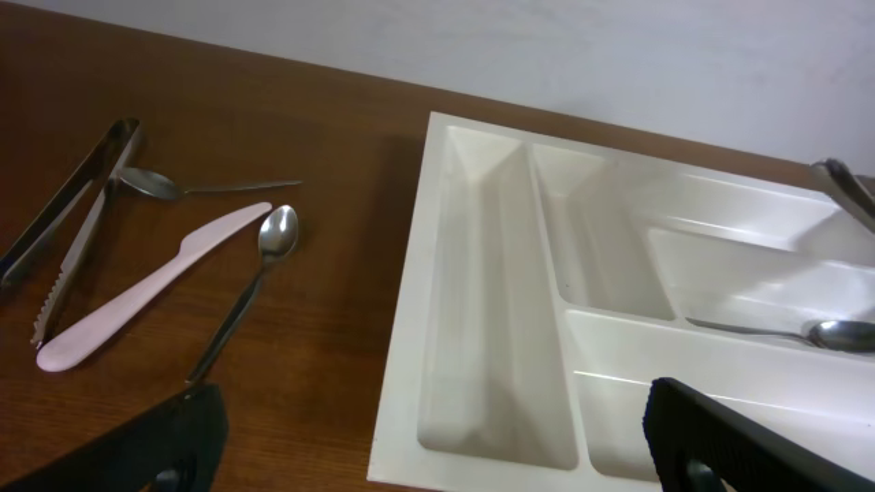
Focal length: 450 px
**Say someone nudges the thin metal handle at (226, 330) straight toward the middle of the picture. Would it slide right or left? Format: JSON**
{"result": "right"}

**To drag the thin metal handle toward the middle of the image, which side of it do you hold, left or right? Format: JSON**
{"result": "right"}

